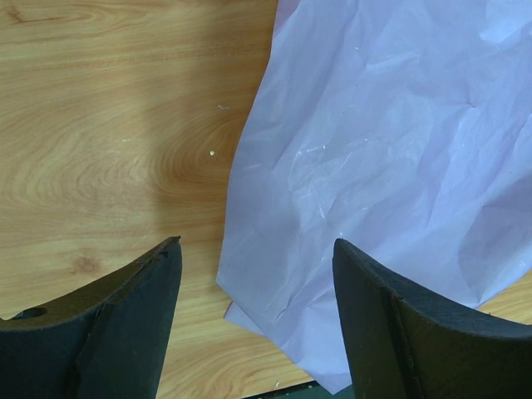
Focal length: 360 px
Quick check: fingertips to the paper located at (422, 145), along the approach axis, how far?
around 0.055 meters
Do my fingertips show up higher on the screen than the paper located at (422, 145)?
no
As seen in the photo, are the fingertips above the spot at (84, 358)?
yes
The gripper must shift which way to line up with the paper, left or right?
right
